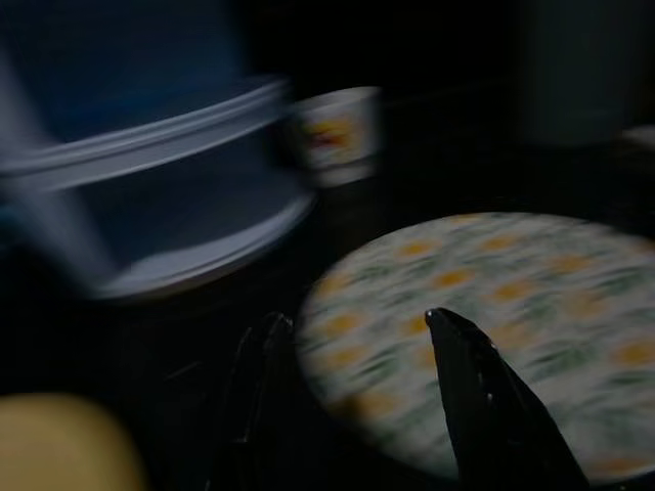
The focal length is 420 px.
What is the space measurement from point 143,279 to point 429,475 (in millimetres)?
235

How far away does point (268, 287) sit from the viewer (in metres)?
0.293

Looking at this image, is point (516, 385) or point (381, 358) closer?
point (516, 385)

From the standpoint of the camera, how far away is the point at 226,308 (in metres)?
0.281

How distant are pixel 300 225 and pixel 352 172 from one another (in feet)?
0.307

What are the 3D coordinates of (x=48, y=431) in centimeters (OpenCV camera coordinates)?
(-11.2, 7.3, 16.6)

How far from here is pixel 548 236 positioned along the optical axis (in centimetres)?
26.8

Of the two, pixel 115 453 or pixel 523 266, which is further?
pixel 523 266

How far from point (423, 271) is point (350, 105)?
0.197m

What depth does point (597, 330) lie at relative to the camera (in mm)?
197

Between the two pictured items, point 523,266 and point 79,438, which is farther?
point 523,266

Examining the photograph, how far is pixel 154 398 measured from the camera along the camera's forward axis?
0.724 ft

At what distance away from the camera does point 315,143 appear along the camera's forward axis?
0.415 m

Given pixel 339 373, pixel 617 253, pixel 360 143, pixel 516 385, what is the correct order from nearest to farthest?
pixel 516 385 → pixel 339 373 → pixel 617 253 → pixel 360 143

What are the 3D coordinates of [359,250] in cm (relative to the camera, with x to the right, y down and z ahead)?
(2.0, 0.2, 29.7)

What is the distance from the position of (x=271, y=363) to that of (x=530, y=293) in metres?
0.189

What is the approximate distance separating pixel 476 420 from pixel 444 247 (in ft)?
0.708

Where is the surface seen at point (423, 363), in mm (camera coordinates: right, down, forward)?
(44, 56, 200)

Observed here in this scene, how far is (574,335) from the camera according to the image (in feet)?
0.651

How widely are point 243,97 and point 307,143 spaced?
14.1 cm

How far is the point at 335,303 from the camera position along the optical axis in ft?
0.824

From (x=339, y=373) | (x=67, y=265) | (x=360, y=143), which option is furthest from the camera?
(x=360, y=143)

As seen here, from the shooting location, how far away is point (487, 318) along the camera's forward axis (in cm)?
22.0
